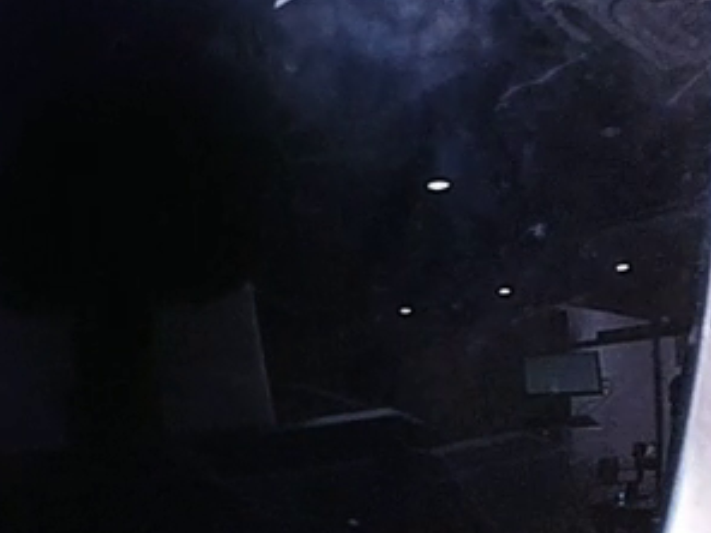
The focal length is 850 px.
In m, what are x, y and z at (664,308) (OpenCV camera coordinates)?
(0.022, 0.003, 0.058)

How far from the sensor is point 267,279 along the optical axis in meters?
0.052

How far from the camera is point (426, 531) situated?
0.058m

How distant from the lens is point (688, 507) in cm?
40.1

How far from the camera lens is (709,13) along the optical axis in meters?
0.053

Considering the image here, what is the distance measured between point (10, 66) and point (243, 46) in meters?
0.014

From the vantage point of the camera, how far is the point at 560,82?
5.3 centimetres

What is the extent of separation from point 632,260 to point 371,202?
0.063 feet

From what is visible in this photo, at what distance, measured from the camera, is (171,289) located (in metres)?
0.050

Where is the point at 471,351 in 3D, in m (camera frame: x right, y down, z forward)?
(0.008, 0.006, 0.056)

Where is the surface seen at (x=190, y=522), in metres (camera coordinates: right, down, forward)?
(-0.011, 0.017, 0.054)

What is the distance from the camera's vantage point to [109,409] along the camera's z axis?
51mm

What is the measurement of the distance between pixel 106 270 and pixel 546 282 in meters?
0.028

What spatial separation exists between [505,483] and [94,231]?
33 millimetres

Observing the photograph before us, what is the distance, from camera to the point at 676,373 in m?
0.060

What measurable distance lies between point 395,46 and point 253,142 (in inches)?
0.41

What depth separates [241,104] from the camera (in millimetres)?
49
